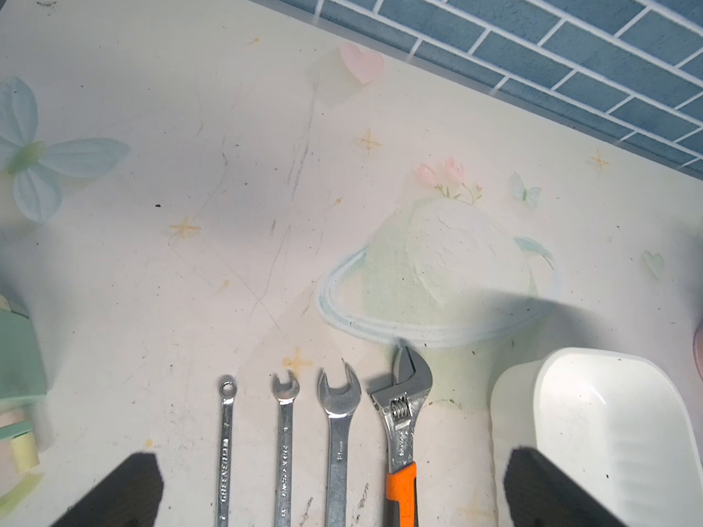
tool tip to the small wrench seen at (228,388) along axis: 13.8 cm.
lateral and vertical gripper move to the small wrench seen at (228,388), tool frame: Left: 7.7 cm, down: 12.6 cm.
